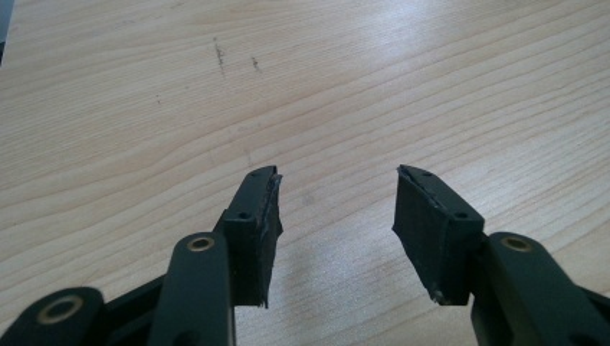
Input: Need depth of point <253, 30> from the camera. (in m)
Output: Point <253, 30> sits about 0.218 m away.
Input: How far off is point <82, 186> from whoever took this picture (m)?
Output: Around 0.167 m.
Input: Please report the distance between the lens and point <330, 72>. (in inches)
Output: Close to 7.5 in.
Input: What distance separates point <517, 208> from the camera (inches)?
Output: The depth is 5.4 in.
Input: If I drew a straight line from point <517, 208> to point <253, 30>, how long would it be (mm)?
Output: ~191 mm
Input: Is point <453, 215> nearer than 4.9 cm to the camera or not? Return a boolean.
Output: false
